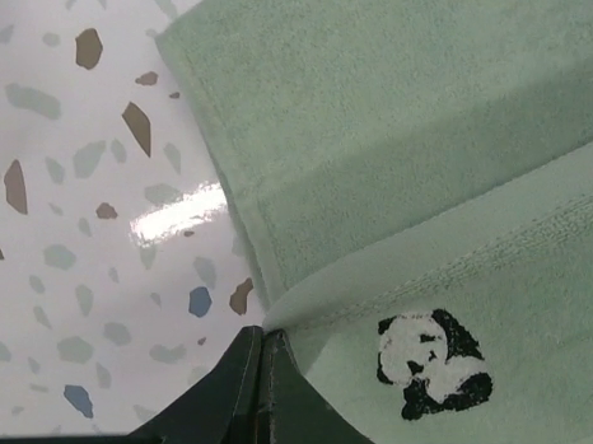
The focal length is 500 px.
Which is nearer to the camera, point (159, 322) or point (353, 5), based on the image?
point (353, 5)

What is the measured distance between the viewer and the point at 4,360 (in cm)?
26.3

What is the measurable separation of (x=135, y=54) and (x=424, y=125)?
5.54 inches

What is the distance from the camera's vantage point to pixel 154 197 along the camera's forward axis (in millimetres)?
247

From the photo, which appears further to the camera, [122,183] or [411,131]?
[122,183]

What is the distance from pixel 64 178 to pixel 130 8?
89mm

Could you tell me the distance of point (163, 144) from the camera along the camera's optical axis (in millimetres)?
245

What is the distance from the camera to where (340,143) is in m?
0.23

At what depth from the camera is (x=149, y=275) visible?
250 mm

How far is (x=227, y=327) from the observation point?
9.77 inches

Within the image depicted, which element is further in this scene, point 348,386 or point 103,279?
point 103,279

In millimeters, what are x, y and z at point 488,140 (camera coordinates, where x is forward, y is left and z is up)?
(216, -82, 35)

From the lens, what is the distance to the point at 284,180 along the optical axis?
23.0 centimetres

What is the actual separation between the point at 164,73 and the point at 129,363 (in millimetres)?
148

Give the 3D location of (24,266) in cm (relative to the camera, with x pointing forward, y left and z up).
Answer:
(25.7, 14.3, -2.3)

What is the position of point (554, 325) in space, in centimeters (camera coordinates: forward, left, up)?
(22.1, -11.7, -4.7)

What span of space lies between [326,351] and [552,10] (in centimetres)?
17.7

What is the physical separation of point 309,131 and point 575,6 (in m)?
0.12

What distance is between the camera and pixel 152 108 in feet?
0.80

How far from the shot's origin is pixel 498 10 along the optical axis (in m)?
0.22

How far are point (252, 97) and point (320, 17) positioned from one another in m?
0.05
